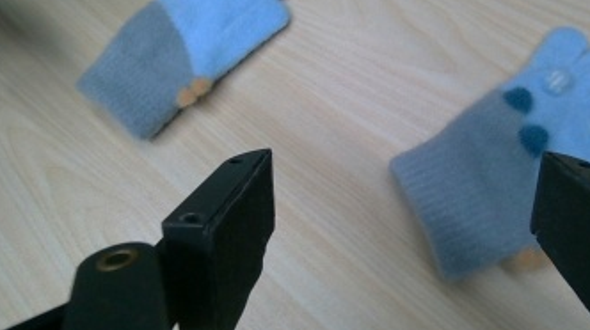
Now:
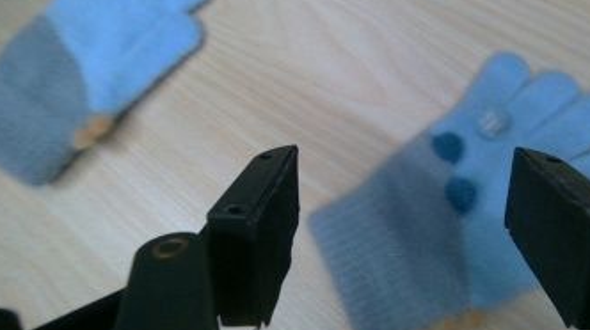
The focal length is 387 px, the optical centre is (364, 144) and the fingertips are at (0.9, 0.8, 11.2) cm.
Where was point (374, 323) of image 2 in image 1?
[458, 251]
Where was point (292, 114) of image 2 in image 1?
[370, 80]
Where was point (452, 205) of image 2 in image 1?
[525, 148]
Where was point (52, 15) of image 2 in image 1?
out of view
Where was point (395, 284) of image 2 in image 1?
[477, 216]
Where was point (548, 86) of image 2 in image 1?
out of view
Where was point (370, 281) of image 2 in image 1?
[453, 212]
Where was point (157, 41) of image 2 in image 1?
[250, 21]
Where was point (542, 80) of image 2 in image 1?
out of view
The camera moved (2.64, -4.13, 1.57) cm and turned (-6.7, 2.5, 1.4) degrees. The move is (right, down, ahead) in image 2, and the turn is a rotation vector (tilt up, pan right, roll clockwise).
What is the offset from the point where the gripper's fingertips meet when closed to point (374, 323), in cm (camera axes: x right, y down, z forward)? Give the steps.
Same point in image 1: (458, 251)
Lens distortion: small
Corrected for the turn = (458, 251) rotated by (6.7, -2.5, -1.4) degrees = (440, 201)
Disparity in y = 201 - 323 = -122 px
Pixels from centre = 201 - 144 = 57 px
Depth = (focal length * move down - pixels from centre * move ahead) / disparity = (387 * (-4.13) - 57 * 1.57) / (-122) = (-1598.31 - 89.49) / (-122) = -1687.8 / (-122) = 13.8 cm
Right of the camera = (x - centre x) * depth / focal length = (374 - 364) * 13.8 / 387 = 0.4 cm
Down from the camera = (y - centre y) * depth / focal length = (323 - 144) * 13.8 / 387 = 6.4 cm
From the fingertips = (right, down, depth) - fingertips = (0.4, 6.4, 13.8) - (0.9, 0.8, 11.2) = (-0.5, 5.6, 2.6) cm
Between the fingers? no
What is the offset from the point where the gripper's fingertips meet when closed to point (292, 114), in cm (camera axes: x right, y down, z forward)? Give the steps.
Same point in image 1: (370, 80)
Lens distortion: small
Corrected for the turn = (370, 80) rotated by (6.7, -2.5, -1.4) degrees = (351, 32)
Disparity in y = 32 - 114 = -82 px
Pixels from centre = 32 - 144 = -112 px
Depth = (focal length * move down - pixels from centre * move ahead) / disparity = (387 * (-4.13) - (-112) * 1.57) / (-82) = (-1598.31 - (-175.84)) / (-82) = -1422.47 / (-82) = 17.3 cm
Right of the camera = (x - centre x) * depth / focal length = (292 - 364) * 17.3 / 387 = -3.2 cm
Down from the camera = (y - centre y) * depth / focal length = (114 - 144) * 17.3 / 387 = -1.3 cm
From the fingertips = (right, down, depth) - fingertips = (-3.2, -1.3, 17.3) - (0.9, 0.8, 11.2) = (-4.1, -2.1, 6.1) cm
Between the fingers? no
